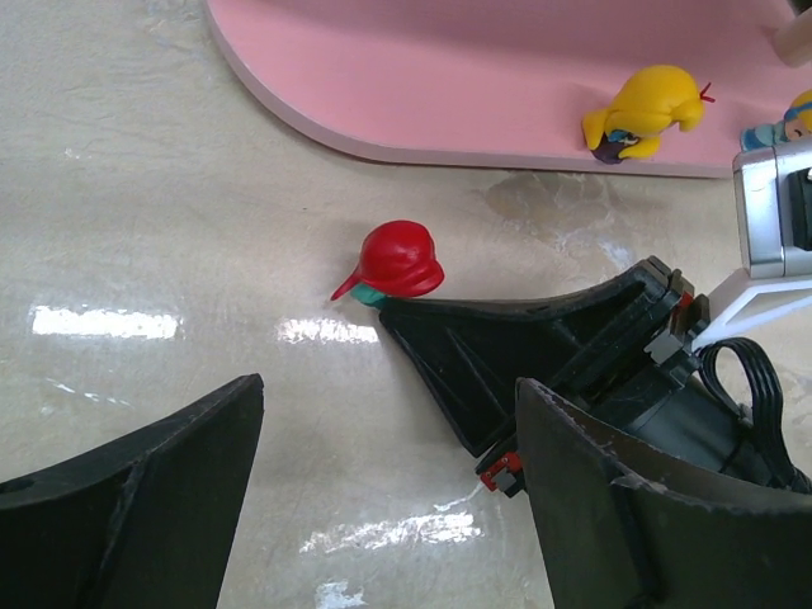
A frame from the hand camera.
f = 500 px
### I want to know the distance between the gripper fingertips and the small yellow toy near column 661, row 95. Give it in cm.
18.5 cm.

### Quick check: fingertips to the small red toy near column 399, row 265, along the approach axis, how far? Give it in cm.
6.7 cm.

